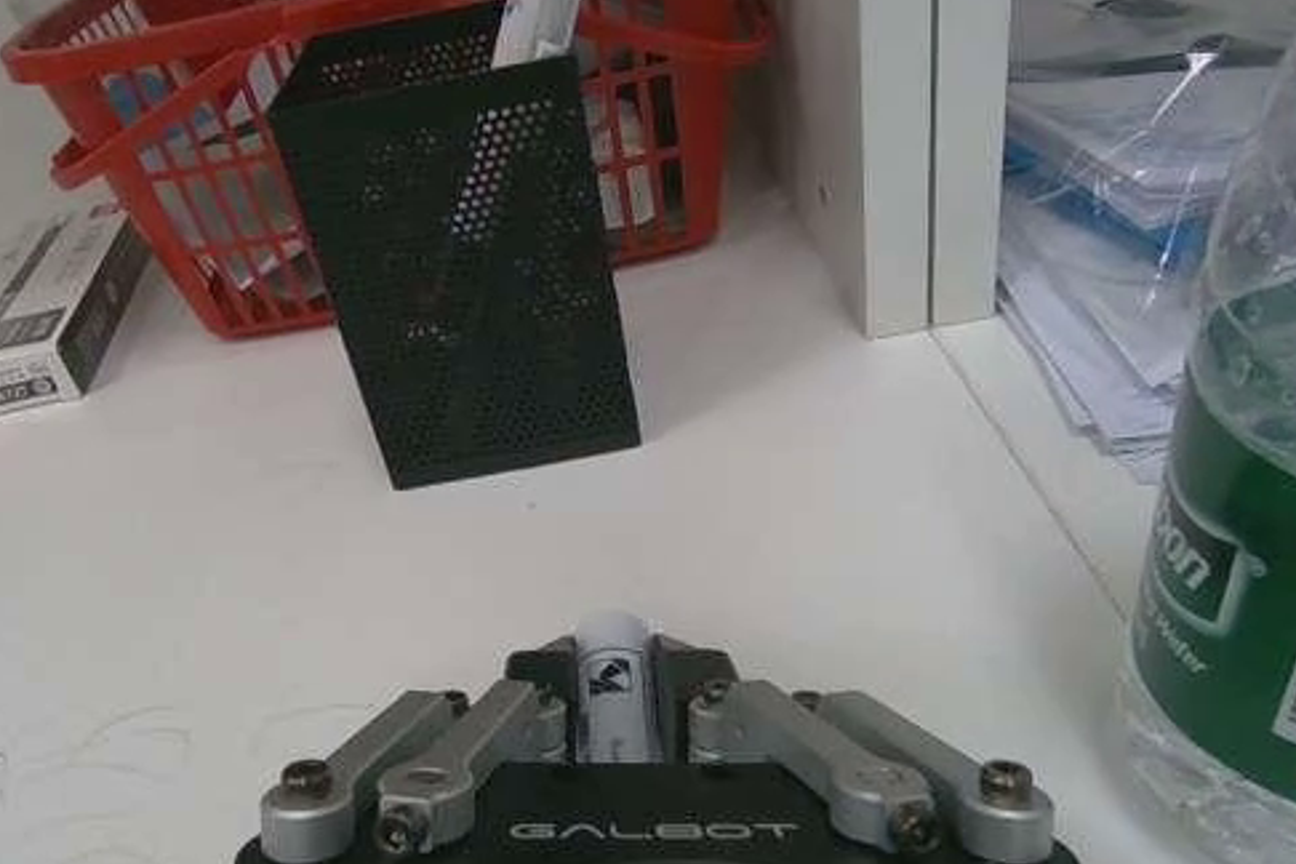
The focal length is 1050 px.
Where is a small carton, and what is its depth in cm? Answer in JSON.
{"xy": [25, 345], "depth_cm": 37.1}
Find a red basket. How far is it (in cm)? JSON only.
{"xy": [166, 60], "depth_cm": 30.7}
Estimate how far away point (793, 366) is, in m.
0.31
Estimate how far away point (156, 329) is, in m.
0.41
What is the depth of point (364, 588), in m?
0.27
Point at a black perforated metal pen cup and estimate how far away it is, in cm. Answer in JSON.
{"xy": [446, 174], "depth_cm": 24.4}
